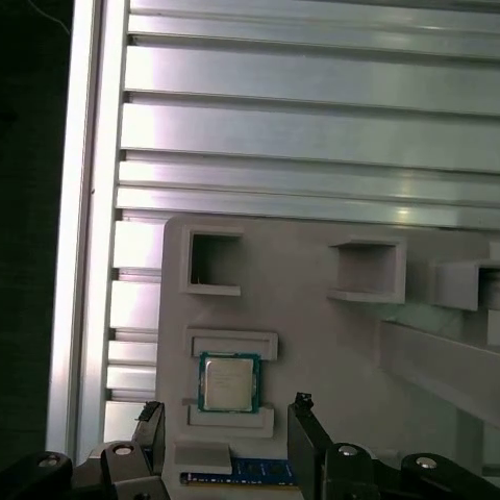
Q1. Estimate the cpu's real width, not how big it looks in the image. (Unit: centimetres)
A1. 3.8 cm

Q2. Give me the range from the camera to the blue-edged memory stick. (Unit: centimetres)
A2. 24.4 cm

Q3. I want to know how far the cpu is from the camera. (Unit: centimetres)
A3. 25.4 cm

